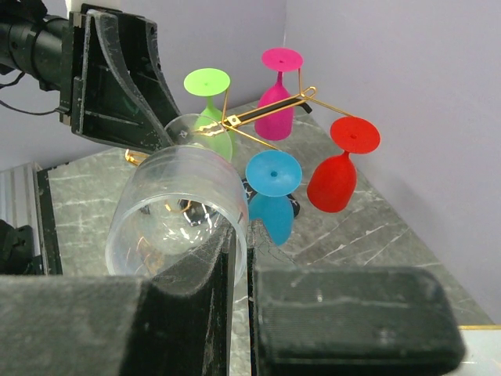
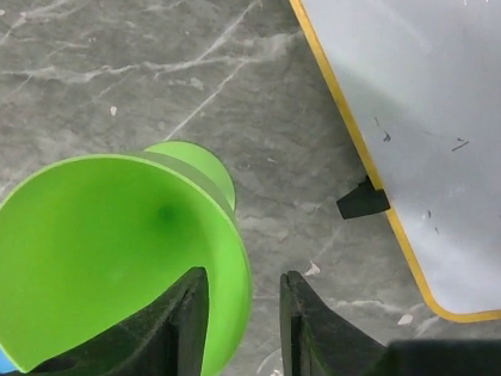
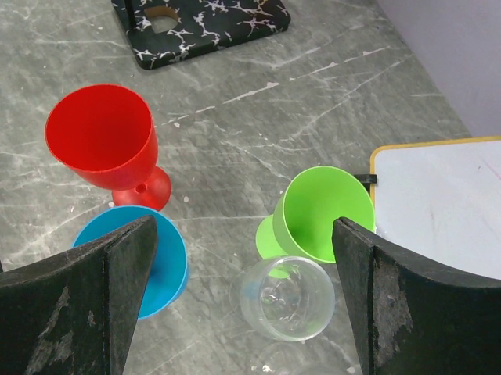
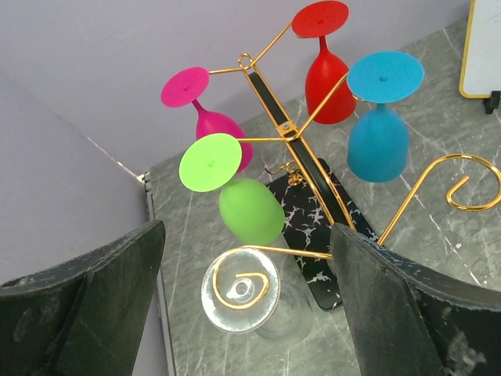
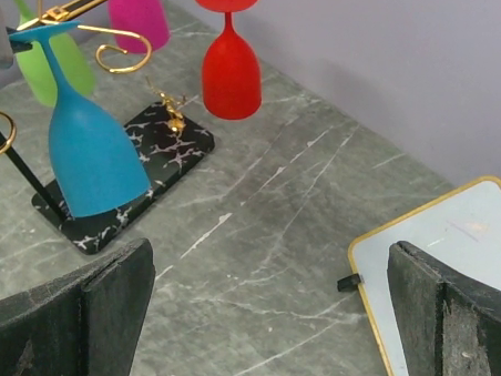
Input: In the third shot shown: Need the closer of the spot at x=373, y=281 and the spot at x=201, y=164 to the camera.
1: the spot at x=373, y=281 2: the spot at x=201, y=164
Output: 1
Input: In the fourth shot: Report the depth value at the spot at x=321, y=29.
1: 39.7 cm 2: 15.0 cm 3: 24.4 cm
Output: 1
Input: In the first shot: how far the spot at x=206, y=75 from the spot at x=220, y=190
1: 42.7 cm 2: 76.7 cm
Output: 1
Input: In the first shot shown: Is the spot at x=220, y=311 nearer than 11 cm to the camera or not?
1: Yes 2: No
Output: 1
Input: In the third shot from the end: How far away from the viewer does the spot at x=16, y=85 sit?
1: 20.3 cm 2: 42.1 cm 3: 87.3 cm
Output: 2
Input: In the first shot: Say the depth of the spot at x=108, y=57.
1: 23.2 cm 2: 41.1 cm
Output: 1
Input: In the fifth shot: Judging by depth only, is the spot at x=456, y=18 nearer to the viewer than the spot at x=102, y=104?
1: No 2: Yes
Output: 2
